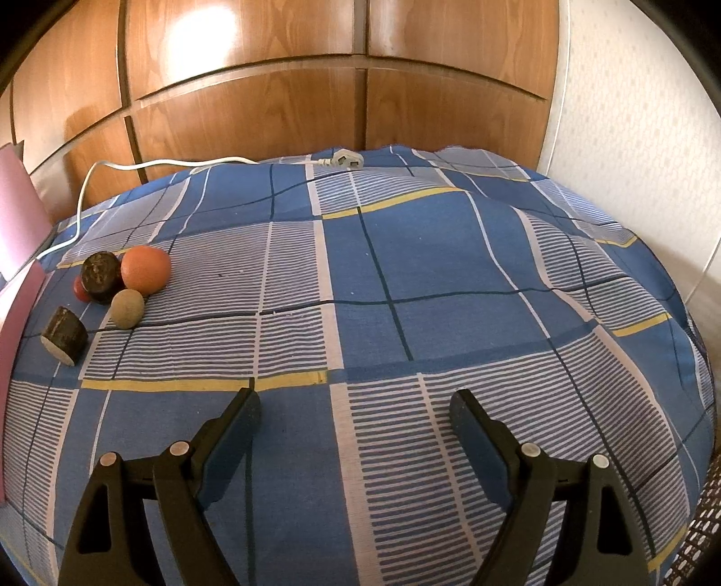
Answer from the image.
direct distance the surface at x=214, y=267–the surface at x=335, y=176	5.5 in.
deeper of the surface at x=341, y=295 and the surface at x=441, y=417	The surface at x=341, y=295.
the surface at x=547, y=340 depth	5.6 in.
